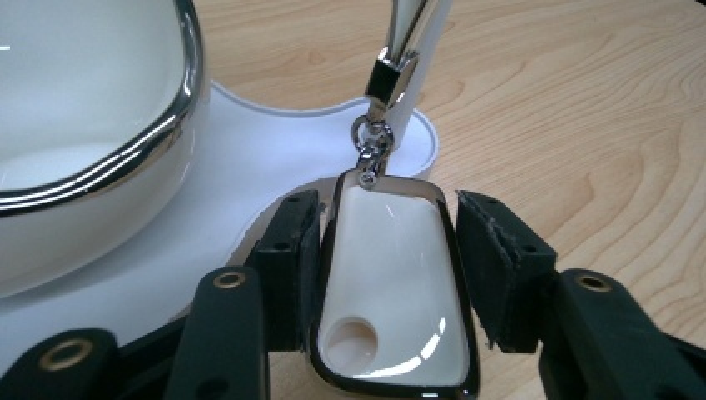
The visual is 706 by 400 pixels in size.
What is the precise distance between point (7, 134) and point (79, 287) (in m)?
0.069

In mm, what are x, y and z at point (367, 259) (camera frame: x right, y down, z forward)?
(3, 14, 89)

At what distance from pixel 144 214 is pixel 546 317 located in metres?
0.110

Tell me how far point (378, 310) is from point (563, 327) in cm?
3.6

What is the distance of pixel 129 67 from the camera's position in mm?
149

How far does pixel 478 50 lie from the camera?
0.878 feet

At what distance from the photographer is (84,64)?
0.149 metres

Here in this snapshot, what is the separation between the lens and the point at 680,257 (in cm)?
18.1

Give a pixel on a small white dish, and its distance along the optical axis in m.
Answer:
[392,292], 0.084 m

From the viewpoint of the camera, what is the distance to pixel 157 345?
0.061m

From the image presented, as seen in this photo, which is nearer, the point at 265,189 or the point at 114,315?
the point at 114,315

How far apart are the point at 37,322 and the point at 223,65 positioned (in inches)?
6.29

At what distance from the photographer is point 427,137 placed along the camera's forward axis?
19.0 cm

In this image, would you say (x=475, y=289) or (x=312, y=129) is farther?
(x=312, y=129)

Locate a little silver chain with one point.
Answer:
(373,154)

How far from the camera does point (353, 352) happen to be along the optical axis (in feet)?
0.252

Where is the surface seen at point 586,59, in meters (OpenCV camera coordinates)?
(0.183, -0.111, 0.281)

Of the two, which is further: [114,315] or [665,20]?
[665,20]

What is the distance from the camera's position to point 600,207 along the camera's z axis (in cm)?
19.5
